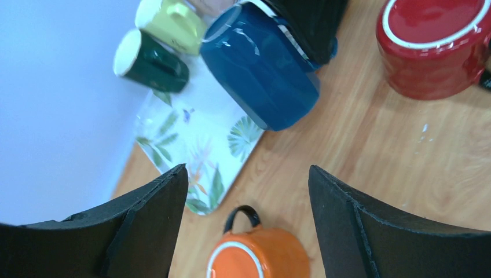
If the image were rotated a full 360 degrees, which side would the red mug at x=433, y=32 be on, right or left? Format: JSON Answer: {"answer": "right"}
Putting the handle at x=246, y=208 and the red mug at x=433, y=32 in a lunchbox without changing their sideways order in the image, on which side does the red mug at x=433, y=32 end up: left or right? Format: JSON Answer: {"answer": "right"}
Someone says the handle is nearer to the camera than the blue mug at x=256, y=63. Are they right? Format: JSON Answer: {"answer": "no"}
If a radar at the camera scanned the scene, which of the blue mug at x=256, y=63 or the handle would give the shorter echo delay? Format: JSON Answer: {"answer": "the blue mug"}
